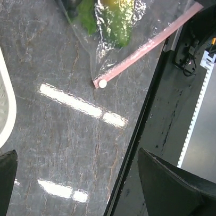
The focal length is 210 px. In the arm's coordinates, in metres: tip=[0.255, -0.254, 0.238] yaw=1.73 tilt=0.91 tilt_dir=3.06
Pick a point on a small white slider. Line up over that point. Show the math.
Small white slider: at (102, 83)
Where the gripper would land: (40, 138)
Gap right in the image ~ 0.120 m
Gap up in the image ~ 0.105 m
Image right, in the arm's axes = (cos(yaw), sin(yaw)) = (cos(1.73), sin(1.73)) = (-0.159, 0.987)
Image up, in the arm's axes = (-sin(yaw), cos(yaw)) = (-0.987, -0.159)
Move = gap right * image right + gap up * image up = 0.120 * (-0.159, 0.987) + 0.105 * (-0.987, -0.159) = (-0.123, 0.102) m
Goal = tip + move = (0.255, -0.254) + (-0.123, 0.102) = (0.132, -0.152) m
Length of the move = sqrt((-0.123)**2 + 0.102**2) = 0.160 m
Already lined up (within 0.02 m)? 0.160 >= 0.02, so no
